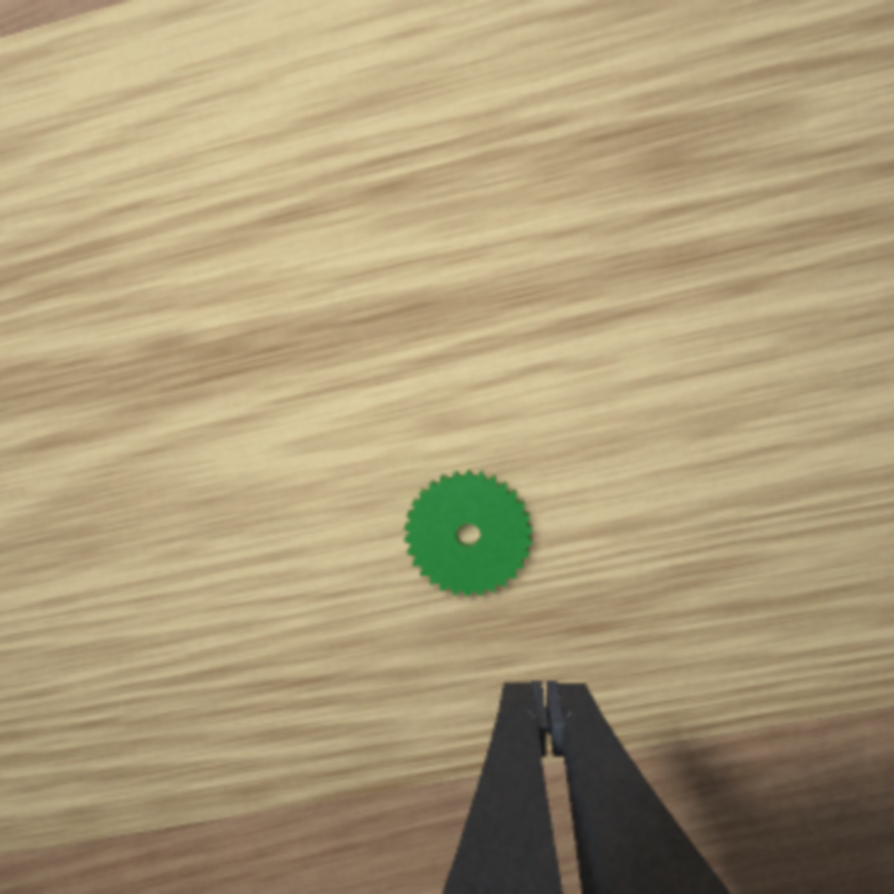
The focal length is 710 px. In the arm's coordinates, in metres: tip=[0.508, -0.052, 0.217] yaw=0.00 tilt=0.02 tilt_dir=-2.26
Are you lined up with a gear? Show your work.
Gear: pixel (458, 555)
Where the gripper would land: (523, 488)
Error right in the picture: about -0.028 m
Error up in the picture: about -0.029 m
Picture right, in the arm's axes = (cos(yaw), sin(yaw)) = (cos(0.00), sin(0.00)) = (1.000, 0.000)
Picture up, in the arm's axes = (-sin(yaw), cos(yaw)) = (0.000, 1.000)
Move = error right * picture right + error up * picture up = -0.028 * (1.000, 0.000) + (-0.029) * (0.000, 1.000) = (-0.028, -0.029) m
New position = tip + move = (0.508, -0.052) + (-0.028, -0.029) = (0.480, -0.081) m
Length of the move = sqrt((-0.028)^2 + (-0.029)^2) = 0.040 m
Lined up (within 0.02 m)? 0.040 >= 0.02, so no
